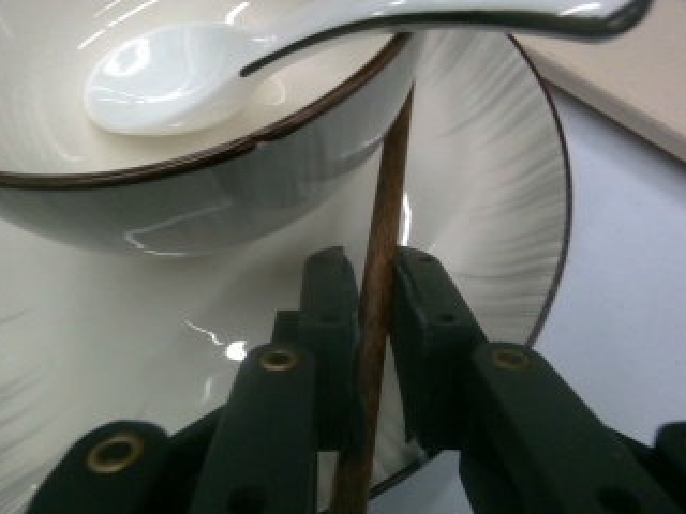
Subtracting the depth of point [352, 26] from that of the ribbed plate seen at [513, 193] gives 5.1 cm.
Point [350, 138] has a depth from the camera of 8.2 cm.
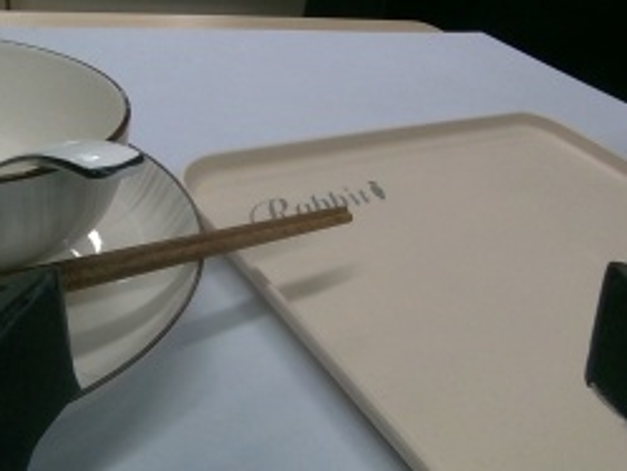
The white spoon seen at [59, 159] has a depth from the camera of 13.6 cm.
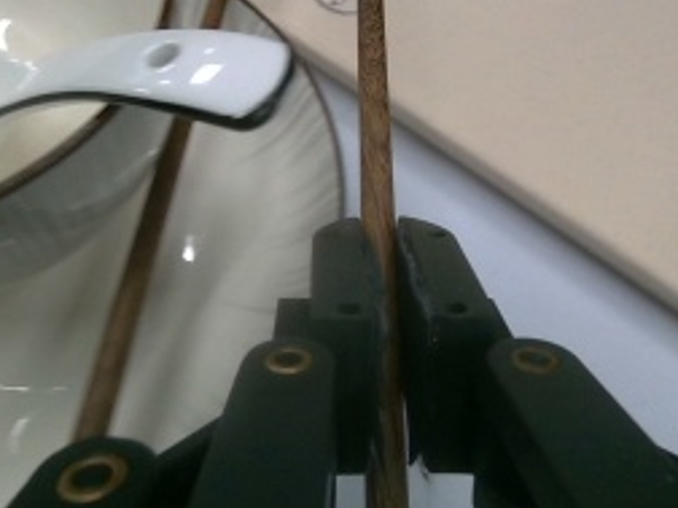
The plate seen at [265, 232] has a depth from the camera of 16.1 cm.
